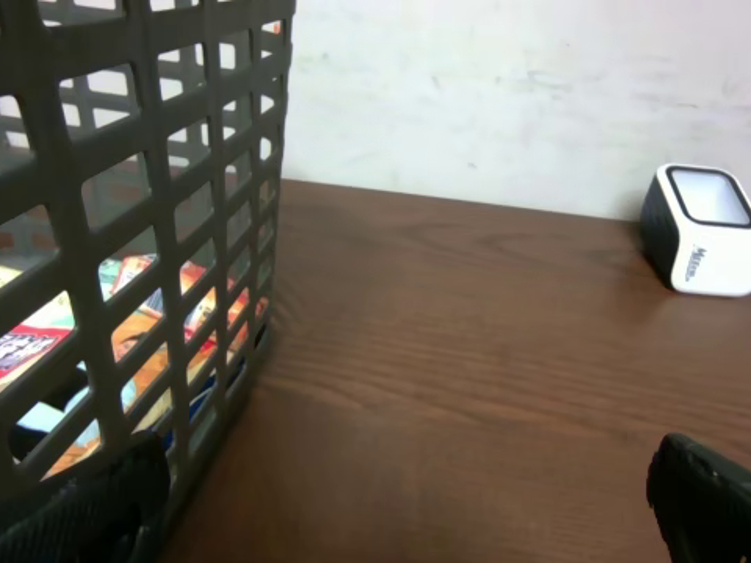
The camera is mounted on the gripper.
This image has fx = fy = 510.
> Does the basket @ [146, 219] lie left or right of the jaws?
Easy: left.
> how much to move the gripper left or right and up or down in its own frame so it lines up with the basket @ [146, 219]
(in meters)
Go 0.073 m left and 0.025 m up.
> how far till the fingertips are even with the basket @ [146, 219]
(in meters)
Roughly 0.067 m ahead of the tips.
